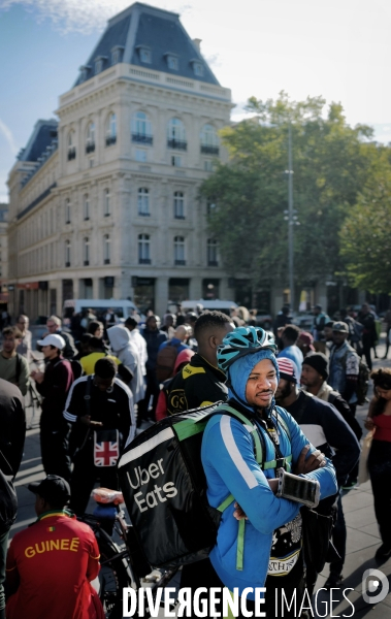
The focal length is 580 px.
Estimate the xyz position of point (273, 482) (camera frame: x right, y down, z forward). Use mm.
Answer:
(297, 655, 2184)

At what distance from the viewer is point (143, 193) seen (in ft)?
135

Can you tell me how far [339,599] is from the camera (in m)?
4.16

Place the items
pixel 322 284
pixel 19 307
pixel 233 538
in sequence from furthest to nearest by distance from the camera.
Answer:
pixel 19 307 → pixel 322 284 → pixel 233 538

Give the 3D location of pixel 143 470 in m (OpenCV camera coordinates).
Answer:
(-0.22, 0.68, 2.41)

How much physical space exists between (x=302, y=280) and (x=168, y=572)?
3365cm

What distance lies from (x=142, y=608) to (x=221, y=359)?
198cm

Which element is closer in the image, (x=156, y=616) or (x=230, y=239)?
(x=156, y=616)

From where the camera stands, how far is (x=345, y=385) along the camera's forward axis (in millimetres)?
7703

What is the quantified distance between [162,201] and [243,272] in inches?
331

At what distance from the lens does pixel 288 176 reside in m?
33.8

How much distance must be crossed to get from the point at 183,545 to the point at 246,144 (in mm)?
35628

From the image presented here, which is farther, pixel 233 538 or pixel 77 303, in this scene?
pixel 77 303

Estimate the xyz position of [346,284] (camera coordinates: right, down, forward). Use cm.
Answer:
(1057, -177, 4044)

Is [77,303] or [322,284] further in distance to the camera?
[322,284]

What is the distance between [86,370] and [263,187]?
29.5 m

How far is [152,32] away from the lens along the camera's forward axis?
43.9 metres

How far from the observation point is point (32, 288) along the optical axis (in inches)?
2325

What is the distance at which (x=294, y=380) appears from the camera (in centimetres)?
396

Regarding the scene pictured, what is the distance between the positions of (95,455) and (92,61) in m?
46.4

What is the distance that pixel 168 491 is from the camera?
92.7 inches

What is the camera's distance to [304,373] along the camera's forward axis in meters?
4.65

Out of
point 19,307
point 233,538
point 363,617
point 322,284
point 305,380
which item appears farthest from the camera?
point 19,307
